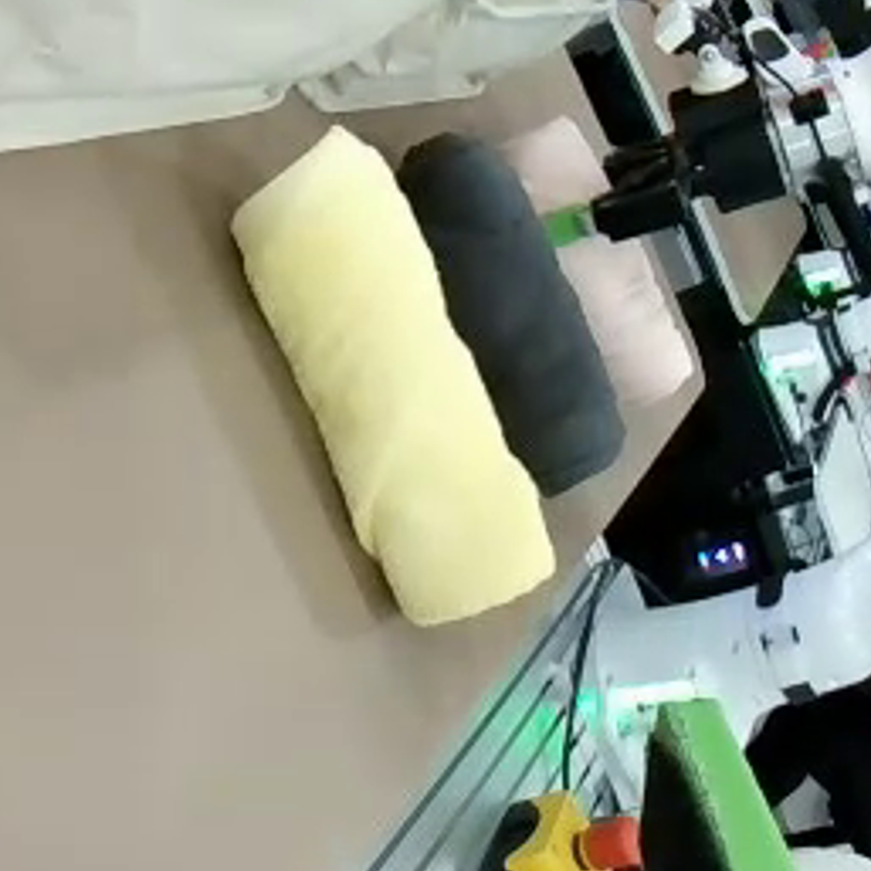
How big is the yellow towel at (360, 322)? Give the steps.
Actual span ≈ 21.0 cm
Edge pixels: (291, 168), (488, 607)
Apparent span = √((488 − 291)² + (607 − 168)²) = 481 px
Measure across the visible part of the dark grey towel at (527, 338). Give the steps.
Actual span ≈ 20.9 cm
Edge pixels: (435, 137), (590, 476)
Apparent span = √((590 − 435)² + (476 − 137)²) = 373 px
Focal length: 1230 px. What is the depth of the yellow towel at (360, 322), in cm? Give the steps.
Depth = focal length × actual span ÷ apparent span = 1230 × 21.0 ÷ 481 = 53.7 cm
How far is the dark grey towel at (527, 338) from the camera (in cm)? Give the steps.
Depth = focal length × actual span ÷ apparent span = 1230 × 20.9 ÷ 373 = 68.9 cm
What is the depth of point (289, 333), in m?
0.55
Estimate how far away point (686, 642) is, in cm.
103.7
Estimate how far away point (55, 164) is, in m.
0.48
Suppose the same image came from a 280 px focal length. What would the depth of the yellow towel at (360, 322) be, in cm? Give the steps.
Depth = focal length × actual span ÷ apparent span = 280 × 21.0 ÷ 481 = 12.2 cm
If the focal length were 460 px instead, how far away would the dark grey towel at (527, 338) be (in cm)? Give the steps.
Depth = focal length × actual span ÷ apparent span = 460 × 20.9 ÷ 373 = 25.8 cm
